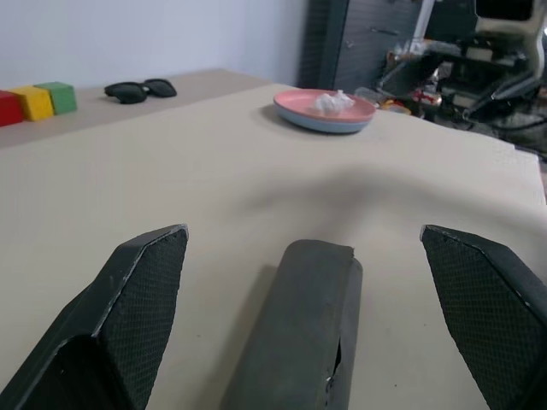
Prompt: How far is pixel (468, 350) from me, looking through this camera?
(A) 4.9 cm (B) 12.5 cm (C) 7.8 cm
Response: C

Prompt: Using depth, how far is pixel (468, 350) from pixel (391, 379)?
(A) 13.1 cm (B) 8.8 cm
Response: A

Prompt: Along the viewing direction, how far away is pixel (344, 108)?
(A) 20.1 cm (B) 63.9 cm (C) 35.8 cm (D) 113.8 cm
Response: B

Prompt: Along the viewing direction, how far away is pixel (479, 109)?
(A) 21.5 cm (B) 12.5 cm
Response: A

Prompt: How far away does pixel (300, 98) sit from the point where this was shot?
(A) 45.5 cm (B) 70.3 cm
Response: B

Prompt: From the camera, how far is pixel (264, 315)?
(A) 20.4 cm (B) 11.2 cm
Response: A

